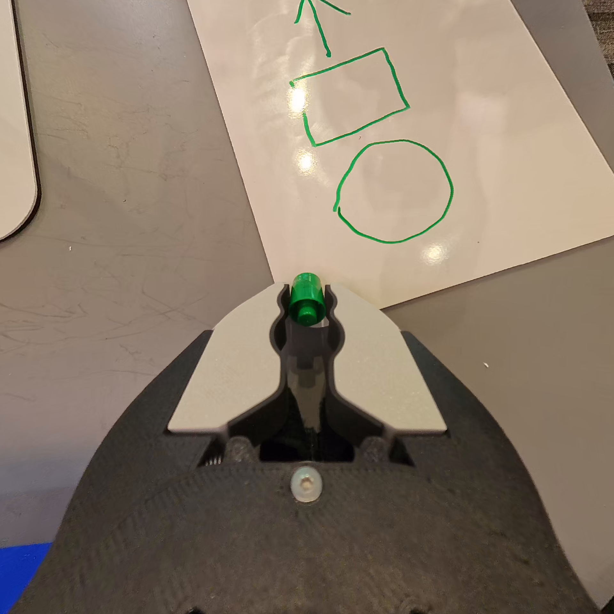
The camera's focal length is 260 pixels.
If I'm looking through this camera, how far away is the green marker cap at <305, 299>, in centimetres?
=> About 12.1 cm.
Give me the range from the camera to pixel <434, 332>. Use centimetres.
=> About 14.6 cm.
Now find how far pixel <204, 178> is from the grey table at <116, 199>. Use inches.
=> About 2.1 in.
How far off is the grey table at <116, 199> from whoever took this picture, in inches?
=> About 6.2 in.
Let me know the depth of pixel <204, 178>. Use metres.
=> About 0.161 m.
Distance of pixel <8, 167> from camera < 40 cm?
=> Yes.
